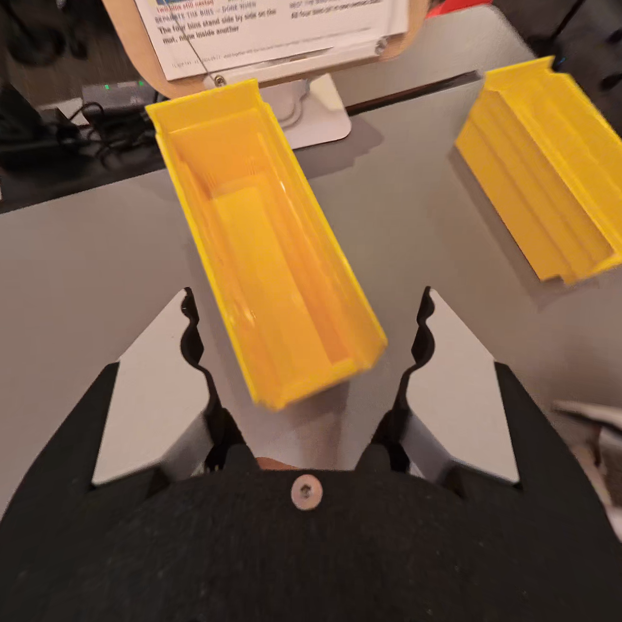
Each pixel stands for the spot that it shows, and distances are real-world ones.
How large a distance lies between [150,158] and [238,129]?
0.21 m

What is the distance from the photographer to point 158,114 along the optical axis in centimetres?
24.9

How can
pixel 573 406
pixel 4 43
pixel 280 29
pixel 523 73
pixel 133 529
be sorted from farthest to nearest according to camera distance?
pixel 4 43
pixel 523 73
pixel 280 29
pixel 573 406
pixel 133 529

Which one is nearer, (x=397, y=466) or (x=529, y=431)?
(x=529, y=431)

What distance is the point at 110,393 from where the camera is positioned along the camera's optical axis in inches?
2.88

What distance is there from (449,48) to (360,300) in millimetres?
623

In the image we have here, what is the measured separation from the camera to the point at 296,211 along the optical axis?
27.7cm

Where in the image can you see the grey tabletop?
(84,269)

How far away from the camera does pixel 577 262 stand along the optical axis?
322 mm

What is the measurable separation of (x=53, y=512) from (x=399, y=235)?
0.41 meters

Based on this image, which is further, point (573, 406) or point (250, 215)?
point (250, 215)

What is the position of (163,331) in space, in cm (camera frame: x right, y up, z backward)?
(-5.5, -0.7, -9.7)

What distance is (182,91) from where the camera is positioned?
0.28m

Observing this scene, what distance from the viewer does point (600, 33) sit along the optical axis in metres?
1.50

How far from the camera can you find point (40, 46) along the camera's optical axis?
1246 millimetres

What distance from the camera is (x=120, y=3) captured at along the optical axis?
0.23 metres

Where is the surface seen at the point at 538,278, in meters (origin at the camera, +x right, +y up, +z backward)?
(0.333, 0.048, -0.382)

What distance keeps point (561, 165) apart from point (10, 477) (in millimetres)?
801
